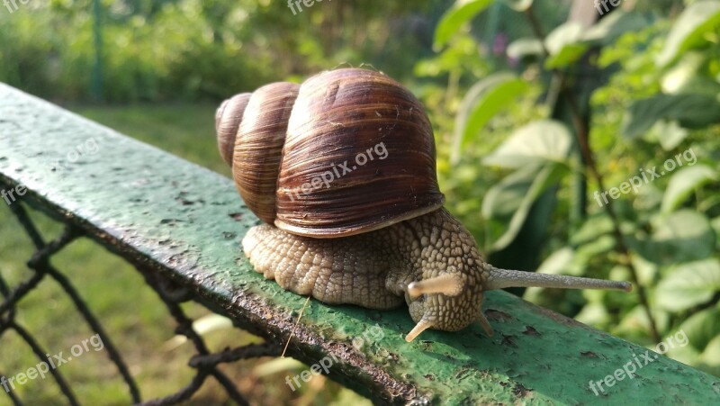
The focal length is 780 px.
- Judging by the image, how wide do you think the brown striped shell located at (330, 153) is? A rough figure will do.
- Edge to edge, the brown striped shell located at (330, 153) spans 4 centimeters.
